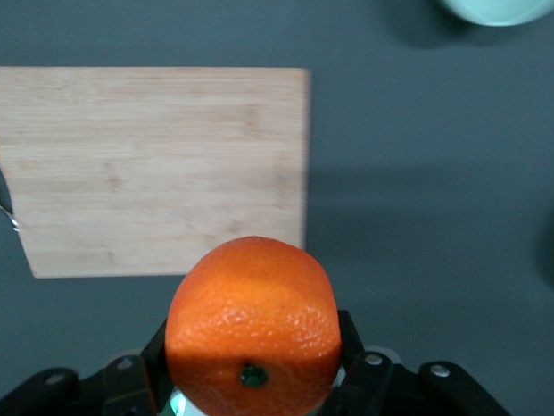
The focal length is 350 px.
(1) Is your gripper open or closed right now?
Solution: Partly open, around an orange
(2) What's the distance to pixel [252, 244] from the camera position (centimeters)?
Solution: Close to 14.6 cm.
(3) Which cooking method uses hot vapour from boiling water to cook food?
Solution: Steaming
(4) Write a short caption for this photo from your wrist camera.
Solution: Fruit and board on a dark surface
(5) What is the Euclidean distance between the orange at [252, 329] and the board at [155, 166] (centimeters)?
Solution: Just about 30.7 cm.
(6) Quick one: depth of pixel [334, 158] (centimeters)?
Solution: Approximately 40.1 cm.
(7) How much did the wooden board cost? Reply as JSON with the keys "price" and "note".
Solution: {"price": null, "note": "I can't tell the price from a photo."}
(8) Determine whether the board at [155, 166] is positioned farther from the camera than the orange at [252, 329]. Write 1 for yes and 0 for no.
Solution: 1
